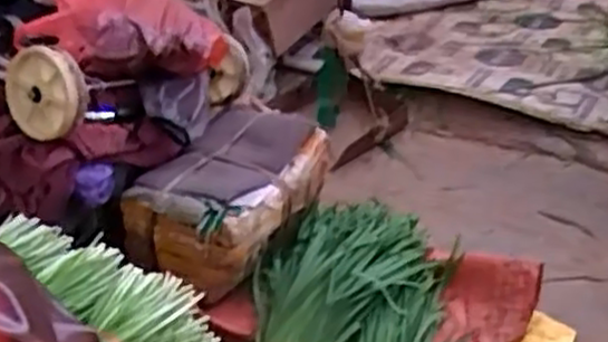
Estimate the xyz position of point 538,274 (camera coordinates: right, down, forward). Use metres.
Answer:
(0.370, 0.163, 1.307)

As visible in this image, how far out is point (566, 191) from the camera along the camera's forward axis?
5.550ft

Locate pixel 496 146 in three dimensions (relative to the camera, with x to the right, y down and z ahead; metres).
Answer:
(0.442, -0.055, 1.897)

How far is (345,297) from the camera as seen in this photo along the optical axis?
1.204 metres

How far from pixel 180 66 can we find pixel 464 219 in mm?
643

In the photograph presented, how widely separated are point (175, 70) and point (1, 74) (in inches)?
9.98

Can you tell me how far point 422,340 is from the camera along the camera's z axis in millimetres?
1232

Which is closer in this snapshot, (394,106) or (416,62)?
(394,106)

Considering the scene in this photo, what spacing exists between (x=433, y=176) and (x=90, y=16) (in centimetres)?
83.3

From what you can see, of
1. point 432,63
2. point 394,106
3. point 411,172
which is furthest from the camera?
point 432,63

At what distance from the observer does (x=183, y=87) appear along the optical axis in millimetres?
1339

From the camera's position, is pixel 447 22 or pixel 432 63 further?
pixel 447 22

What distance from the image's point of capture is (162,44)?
127.7 centimetres

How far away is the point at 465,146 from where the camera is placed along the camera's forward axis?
1.905 metres

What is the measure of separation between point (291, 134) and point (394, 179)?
35.2 centimetres

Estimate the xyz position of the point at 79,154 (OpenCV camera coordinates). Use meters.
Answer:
(-0.330, -0.024, 1.245)

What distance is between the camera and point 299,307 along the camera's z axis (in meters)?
1.202

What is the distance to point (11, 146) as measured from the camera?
48.46 inches

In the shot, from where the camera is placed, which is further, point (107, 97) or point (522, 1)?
point (522, 1)

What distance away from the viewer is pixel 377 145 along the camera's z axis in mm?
1869

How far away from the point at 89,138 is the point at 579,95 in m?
1.238

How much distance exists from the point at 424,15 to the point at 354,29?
808 mm

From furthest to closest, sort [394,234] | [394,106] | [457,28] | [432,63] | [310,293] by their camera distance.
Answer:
[457,28]
[432,63]
[394,106]
[394,234]
[310,293]
